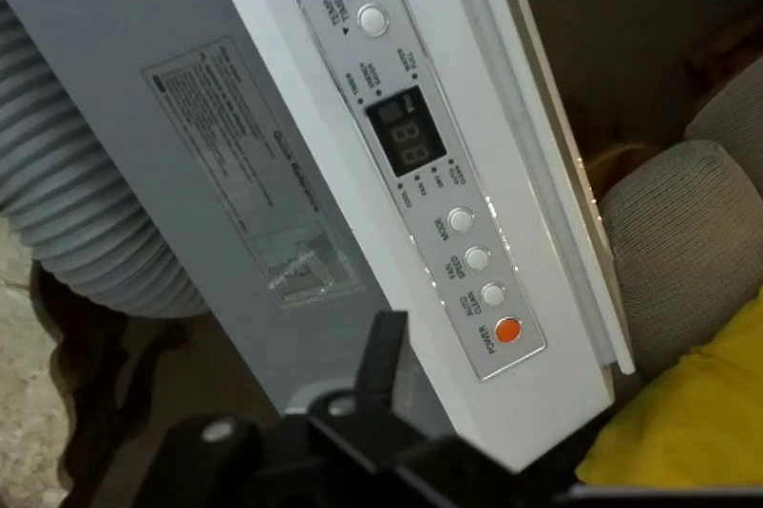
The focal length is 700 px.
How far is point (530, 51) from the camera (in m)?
0.384
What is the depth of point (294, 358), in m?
0.446
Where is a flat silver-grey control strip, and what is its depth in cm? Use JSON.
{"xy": [436, 193], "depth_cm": 37.3}
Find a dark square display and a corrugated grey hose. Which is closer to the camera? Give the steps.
Dark square display: pixel (406, 130), depth ~ 35.7 cm
Corrugated grey hose: pixel (46, 137), depth ~ 52.2 cm
Comparison: 35.7 < 52.2
Closer: dark square display
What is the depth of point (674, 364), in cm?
84.7
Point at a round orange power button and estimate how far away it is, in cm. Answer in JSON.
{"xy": [506, 329], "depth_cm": 41.1}
